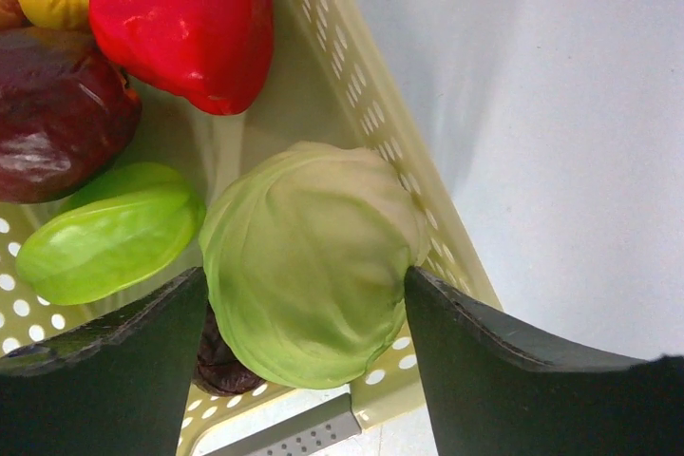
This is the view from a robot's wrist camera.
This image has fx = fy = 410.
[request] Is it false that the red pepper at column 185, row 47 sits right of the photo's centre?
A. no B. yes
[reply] B. yes
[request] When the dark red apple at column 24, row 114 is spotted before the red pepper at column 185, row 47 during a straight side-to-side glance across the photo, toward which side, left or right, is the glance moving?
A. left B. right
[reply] B. right
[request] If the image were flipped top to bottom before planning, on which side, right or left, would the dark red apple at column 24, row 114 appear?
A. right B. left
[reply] B. left
